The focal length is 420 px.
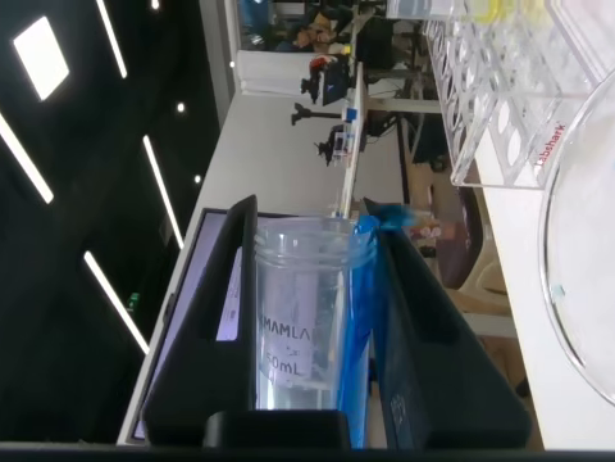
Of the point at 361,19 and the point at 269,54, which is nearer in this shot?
the point at 361,19

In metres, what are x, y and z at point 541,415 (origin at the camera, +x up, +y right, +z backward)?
(-0.132, 0.167, -0.312)

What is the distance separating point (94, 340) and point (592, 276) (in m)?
4.918

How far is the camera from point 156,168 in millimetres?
5341

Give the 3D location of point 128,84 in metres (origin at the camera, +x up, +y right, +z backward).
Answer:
(1.736, -2.115, -4.697)

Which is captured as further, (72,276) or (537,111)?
(72,276)

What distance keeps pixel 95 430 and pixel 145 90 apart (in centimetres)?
401.3

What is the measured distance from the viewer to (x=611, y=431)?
0.242m

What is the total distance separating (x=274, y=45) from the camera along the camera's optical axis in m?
5.066

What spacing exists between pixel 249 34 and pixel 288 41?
0.523 m

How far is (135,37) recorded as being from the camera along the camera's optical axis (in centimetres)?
477.4

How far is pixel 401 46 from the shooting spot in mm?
3950

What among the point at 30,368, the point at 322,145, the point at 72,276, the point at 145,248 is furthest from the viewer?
the point at 145,248

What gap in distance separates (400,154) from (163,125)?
3.110 meters

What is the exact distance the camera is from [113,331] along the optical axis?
456.3cm

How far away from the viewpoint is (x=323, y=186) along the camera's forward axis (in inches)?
159.65

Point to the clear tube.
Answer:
[301,321]

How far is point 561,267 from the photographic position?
0.128 meters
